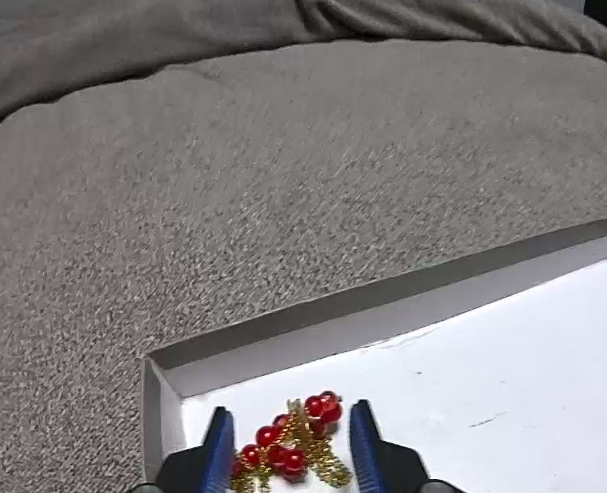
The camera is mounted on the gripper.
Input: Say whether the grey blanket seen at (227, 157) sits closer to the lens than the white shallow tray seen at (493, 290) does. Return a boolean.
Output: false
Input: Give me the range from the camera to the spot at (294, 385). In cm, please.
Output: about 16.6 centimeters
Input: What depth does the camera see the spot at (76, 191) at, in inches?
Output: about 11.7 inches
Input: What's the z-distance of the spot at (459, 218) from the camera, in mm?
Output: about 243 millimeters
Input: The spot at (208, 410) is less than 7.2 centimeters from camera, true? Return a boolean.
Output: false
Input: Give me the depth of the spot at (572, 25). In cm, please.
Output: about 57.9 centimeters
